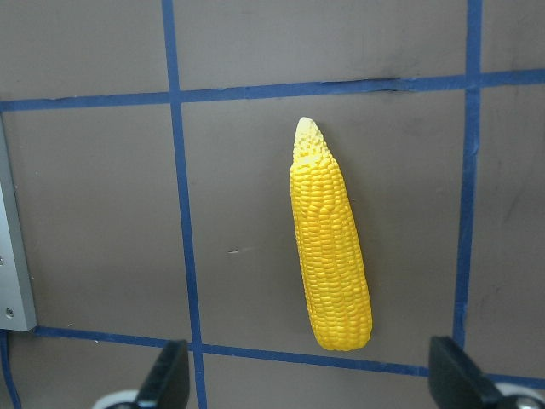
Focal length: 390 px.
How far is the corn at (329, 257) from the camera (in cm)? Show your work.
True span ≈ 18.0 cm
Edge pixels: (306, 118), (346, 350)
Apparent span = √((346 − 306)² + (350 − 118)²) = 235 px
Distance from the camera = focal length × true span / apparent span = 390 × 18.0 / 235 = 29.9 cm
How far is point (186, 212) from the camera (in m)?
0.362
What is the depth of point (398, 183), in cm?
31.4
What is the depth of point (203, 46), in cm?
32.7
